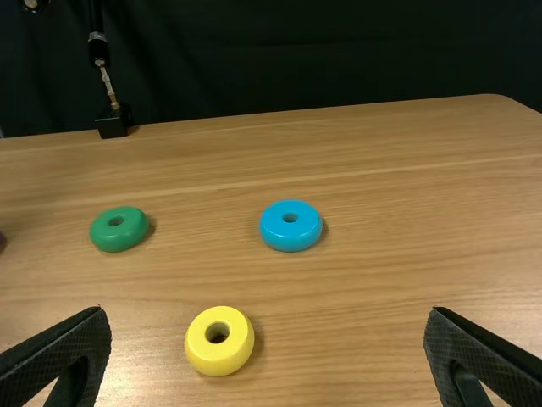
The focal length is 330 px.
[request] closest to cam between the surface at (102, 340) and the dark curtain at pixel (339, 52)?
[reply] surface at (102, 340)
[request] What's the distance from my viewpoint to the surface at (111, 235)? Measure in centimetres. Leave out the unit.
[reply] 32.6
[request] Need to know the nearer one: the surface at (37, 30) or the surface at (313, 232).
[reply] surface at (313, 232)
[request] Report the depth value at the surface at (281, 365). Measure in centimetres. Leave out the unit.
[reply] 22.8
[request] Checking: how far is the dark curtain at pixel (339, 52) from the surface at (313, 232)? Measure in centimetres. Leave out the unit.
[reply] 47.7
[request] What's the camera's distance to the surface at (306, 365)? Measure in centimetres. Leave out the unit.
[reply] 22.7
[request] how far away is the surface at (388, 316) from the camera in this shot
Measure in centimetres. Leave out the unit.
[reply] 25.4
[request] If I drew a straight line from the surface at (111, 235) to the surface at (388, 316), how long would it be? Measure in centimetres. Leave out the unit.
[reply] 26.5
